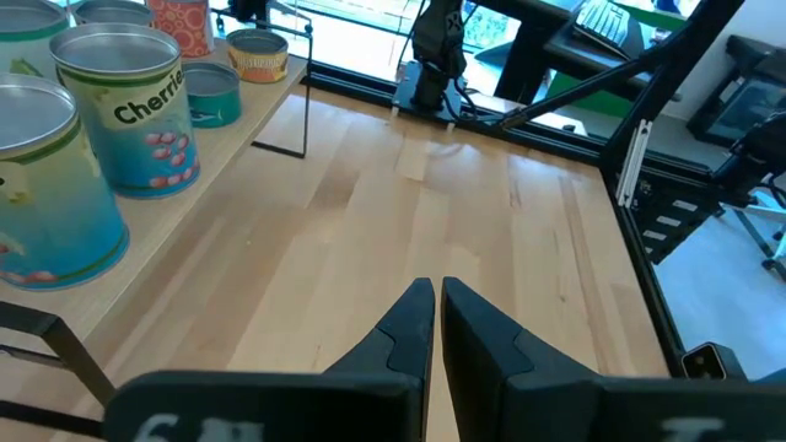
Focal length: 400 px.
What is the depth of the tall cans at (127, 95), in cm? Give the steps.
True size ≈ 11.5 cm
Endpoints: (106, 23), (158, 196)
Size in pixels = √((158 − 106)² + (196 − 23)²) = 181 px
Distance from the camera = focal length × true size / size in pixels = 400 × 11.5 / 181 = 25.4 cm
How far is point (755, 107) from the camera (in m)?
2.981
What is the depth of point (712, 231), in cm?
230.2
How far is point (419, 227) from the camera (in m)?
0.542
